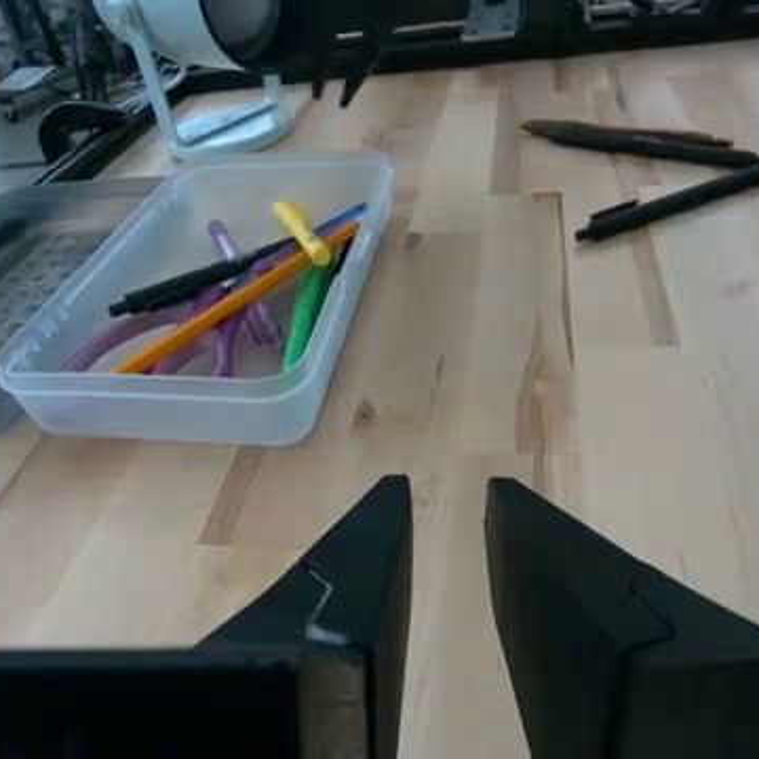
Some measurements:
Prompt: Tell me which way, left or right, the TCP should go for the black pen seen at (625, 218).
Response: right

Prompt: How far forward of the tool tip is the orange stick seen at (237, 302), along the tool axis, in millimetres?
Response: 208

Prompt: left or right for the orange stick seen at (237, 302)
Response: left

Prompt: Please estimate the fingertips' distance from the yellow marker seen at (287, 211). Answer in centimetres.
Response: 27.6

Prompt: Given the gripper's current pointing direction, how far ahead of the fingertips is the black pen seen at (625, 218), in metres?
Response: 0.271

